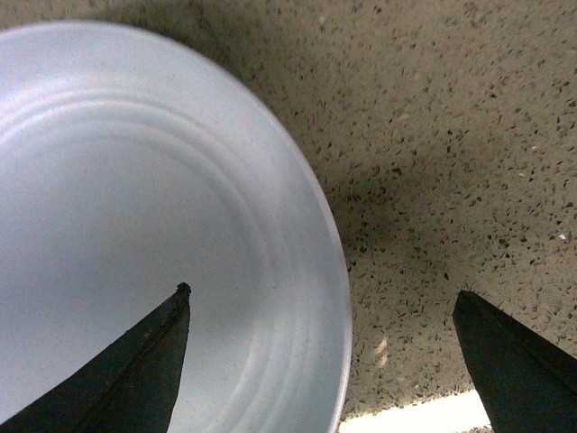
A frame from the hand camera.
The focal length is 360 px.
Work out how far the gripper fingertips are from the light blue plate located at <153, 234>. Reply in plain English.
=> About 8.5 centimeters straight-line.
